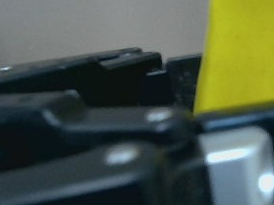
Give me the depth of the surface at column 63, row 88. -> 0.136 metres.
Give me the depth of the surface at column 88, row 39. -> 0.416 metres.
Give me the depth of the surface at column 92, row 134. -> 0.084 metres.
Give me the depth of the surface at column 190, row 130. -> 0.083 metres.
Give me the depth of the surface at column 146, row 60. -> 0.146 metres.
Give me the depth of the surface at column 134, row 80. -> 0.144 metres.
